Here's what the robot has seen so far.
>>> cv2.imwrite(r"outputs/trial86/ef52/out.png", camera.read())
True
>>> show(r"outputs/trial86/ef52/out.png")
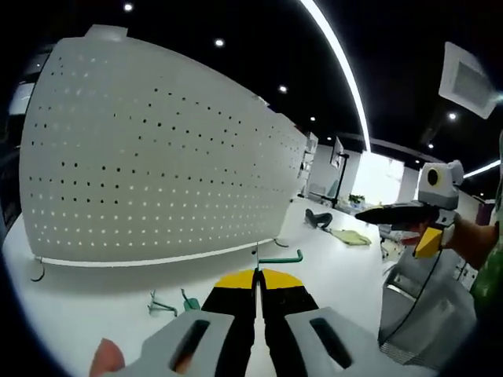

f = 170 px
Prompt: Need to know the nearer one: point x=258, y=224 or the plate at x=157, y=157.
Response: The plate at x=157, y=157, it seems.

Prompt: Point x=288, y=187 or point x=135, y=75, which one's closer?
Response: Point x=135, y=75 is closer.

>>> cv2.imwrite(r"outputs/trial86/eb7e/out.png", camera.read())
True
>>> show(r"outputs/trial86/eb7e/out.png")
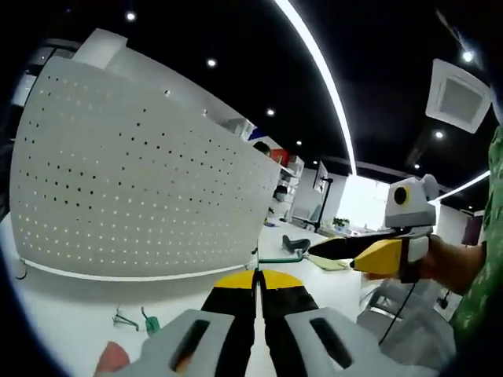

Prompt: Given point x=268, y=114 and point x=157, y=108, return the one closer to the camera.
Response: Point x=157, y=108, it seems.

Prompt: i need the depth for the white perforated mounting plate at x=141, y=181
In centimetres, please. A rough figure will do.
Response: Approximately 24 cm.

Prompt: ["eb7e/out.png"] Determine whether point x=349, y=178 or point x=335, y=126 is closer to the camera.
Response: Point x=335, y=126.

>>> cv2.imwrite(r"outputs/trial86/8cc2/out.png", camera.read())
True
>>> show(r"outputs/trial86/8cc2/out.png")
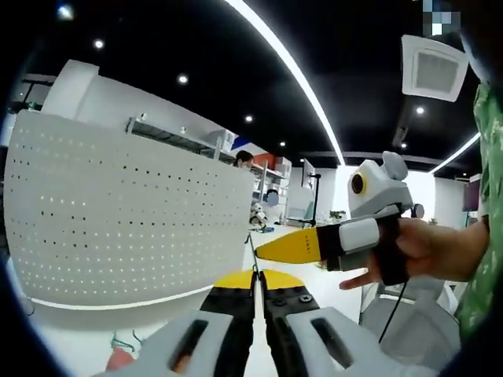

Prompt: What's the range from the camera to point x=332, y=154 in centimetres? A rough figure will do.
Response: It's roughly 493 cm from the lens.

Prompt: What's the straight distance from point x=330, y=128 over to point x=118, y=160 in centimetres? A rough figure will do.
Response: I'd say 345 cm.

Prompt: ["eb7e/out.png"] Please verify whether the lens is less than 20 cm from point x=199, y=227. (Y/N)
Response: N

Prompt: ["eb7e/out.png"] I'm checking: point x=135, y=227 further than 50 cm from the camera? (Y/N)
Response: N

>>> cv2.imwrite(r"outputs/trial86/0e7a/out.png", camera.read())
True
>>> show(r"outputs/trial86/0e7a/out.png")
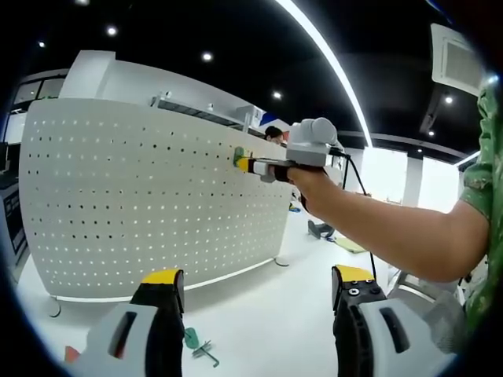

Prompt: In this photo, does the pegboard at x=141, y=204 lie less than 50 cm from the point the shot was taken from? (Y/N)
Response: Y

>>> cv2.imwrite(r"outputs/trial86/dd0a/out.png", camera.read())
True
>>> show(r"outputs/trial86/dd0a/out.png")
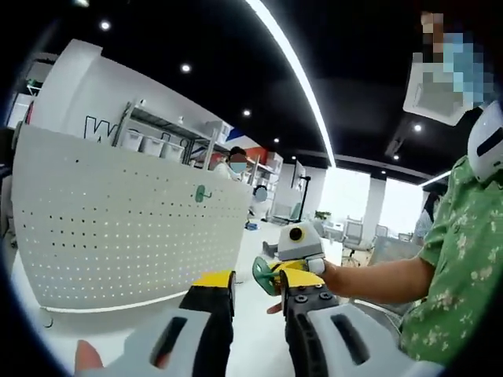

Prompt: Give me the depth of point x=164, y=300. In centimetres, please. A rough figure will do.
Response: Its depth is about 34 cm.

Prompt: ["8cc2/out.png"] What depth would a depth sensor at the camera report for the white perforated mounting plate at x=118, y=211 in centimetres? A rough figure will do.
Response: 23 cm or so.

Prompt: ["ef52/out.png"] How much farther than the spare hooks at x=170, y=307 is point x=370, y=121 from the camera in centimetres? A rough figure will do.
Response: by 302 cm

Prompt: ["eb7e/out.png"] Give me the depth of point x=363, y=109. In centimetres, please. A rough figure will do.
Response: Around 227 cm.

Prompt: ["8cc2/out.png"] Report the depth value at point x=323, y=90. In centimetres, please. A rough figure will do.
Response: Roughly 227 cm from the viewpoint.

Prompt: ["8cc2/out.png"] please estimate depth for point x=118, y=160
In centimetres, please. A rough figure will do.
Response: Roughly 22 cm from the viewpoint.

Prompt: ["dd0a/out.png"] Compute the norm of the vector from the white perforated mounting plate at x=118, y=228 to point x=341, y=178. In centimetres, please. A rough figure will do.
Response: Roughly 611 cm.

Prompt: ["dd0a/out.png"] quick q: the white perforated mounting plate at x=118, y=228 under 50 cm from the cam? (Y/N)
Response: Y

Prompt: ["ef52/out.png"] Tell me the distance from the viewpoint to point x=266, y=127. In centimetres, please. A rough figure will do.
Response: About 38 cm.

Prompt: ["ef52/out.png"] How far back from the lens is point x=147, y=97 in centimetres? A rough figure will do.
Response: 18 cm from the camera.

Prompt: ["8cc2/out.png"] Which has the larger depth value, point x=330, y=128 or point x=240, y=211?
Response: Probably point x=330, y=128.

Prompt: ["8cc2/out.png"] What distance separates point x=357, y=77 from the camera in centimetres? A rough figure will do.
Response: Its depth is about 168 cm.

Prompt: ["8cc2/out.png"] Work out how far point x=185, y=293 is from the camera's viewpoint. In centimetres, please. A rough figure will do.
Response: 36 cm, roughly.

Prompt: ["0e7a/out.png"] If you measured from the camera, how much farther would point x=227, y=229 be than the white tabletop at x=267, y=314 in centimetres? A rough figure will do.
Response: The gap is 9 cm.

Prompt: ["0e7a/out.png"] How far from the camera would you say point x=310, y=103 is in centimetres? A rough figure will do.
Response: It's roughly 342 cm from the lens.

